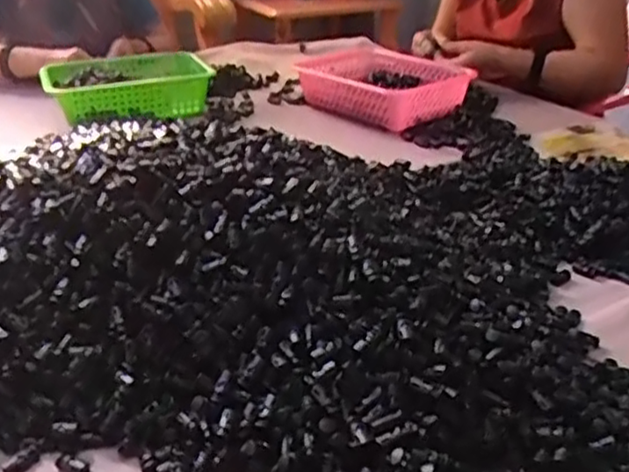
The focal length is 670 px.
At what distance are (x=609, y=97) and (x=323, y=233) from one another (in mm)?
1065

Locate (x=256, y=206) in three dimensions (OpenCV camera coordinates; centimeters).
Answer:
(-5.6, -2.8, 65.0)

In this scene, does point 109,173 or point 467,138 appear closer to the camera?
point 109,173

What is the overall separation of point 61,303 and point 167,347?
105mm

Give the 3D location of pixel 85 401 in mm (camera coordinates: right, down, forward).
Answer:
(-190, 137, 560)

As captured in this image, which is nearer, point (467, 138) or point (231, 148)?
point (231, 148)

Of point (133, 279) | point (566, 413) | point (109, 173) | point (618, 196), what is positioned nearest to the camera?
point (566, 413)

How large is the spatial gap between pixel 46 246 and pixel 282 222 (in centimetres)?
22.3

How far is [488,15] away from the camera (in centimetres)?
141.8

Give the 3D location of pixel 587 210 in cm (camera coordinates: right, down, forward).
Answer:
(34.3, -3.2, 84.9)

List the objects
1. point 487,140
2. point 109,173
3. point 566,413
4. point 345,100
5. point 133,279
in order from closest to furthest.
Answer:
point 566,413
point 133,279
point 109,173
point 487,140
point 345,100

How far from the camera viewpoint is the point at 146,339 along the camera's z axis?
58.7 centimetres

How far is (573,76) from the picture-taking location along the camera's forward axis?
4.470 feet

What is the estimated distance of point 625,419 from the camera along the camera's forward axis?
21.54 inches

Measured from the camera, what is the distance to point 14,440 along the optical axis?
54.8 cm

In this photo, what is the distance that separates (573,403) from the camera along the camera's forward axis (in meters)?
0.540

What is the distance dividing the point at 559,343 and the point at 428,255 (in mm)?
143

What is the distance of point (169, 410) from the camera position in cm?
55.5

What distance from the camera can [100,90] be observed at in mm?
1191

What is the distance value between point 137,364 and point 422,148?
2.202ft

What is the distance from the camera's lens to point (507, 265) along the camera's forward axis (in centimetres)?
74.2

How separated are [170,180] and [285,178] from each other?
115 mm

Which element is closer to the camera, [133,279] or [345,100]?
[133,279]
